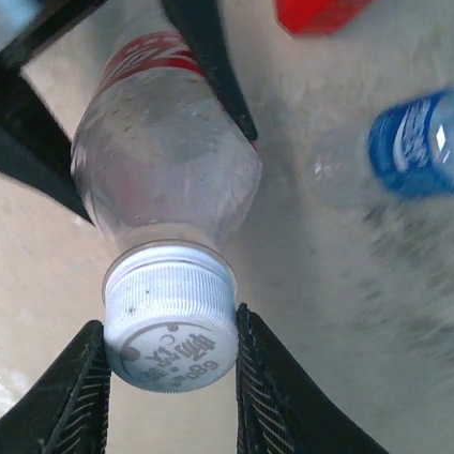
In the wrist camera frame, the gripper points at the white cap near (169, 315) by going up.
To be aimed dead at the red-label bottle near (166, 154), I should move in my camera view up.
